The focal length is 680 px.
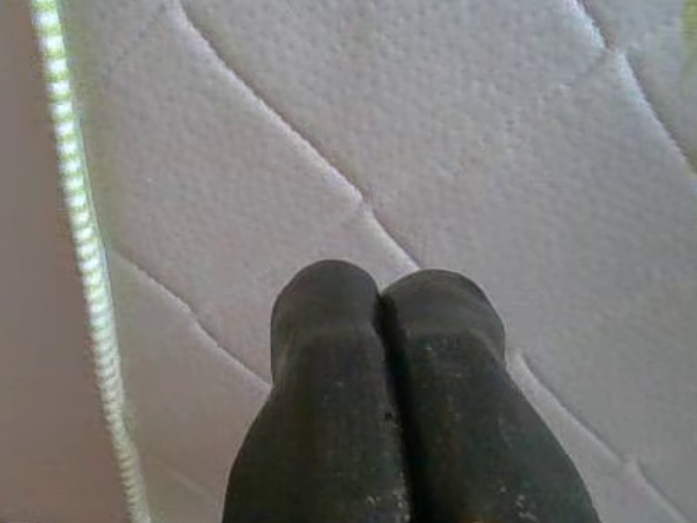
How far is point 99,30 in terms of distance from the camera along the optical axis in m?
0.233

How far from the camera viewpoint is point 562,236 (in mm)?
278

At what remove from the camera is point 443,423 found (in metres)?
0.062

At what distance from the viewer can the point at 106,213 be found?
28.2cm

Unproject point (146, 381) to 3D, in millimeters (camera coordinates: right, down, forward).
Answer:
(-106, 63, 347)

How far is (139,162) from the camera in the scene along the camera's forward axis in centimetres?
26.5

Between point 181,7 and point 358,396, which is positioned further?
point 181,7

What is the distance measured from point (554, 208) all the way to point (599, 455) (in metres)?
0.168

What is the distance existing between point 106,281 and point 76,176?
0.058m

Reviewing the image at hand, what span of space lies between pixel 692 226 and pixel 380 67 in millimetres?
142

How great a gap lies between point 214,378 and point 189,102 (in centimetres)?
15.3

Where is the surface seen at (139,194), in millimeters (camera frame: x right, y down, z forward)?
(-86, -27, 274)

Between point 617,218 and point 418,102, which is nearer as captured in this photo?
point 418,102

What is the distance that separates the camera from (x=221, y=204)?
276mm

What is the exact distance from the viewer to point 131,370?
13.51 inches

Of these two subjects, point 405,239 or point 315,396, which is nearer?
point 315,396

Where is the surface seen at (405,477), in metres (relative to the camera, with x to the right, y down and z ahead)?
(0.005, 0.019, 0.061)

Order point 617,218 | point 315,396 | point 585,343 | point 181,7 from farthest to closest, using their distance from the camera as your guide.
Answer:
point 585,343
point 617,218
point 181,7
point 315,396

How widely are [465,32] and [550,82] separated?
3.6cm

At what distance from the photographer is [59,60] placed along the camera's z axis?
0.240m

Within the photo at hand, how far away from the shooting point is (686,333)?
310mm

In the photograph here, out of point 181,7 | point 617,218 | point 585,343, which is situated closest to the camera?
point 181,7

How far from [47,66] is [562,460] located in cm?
23.9
